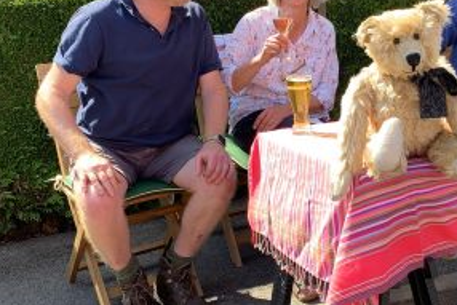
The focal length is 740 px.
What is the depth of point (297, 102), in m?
2.76
